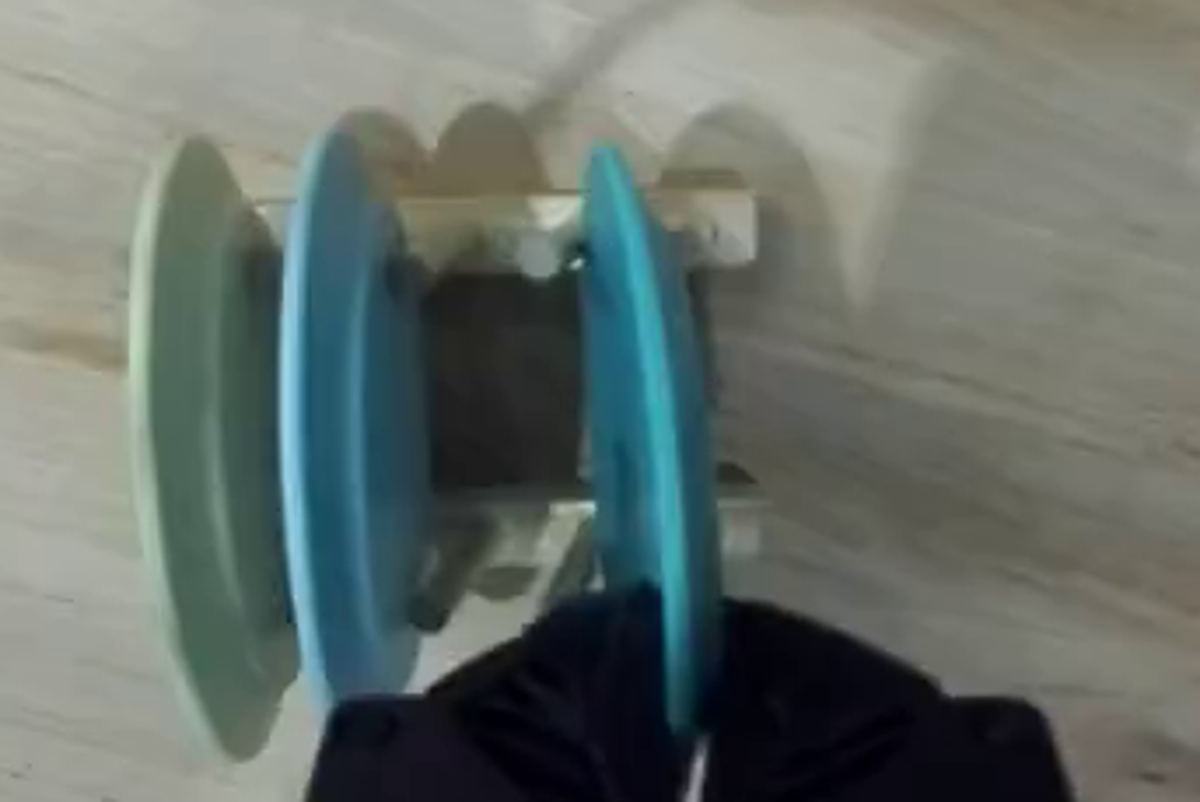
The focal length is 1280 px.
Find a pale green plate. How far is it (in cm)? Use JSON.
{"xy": [208, 257], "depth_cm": 20.6}
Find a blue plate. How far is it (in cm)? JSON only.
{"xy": [355, 401], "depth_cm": 19.9}
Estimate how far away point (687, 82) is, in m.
0.279
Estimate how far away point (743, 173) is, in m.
0.284
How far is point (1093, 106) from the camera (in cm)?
27.6
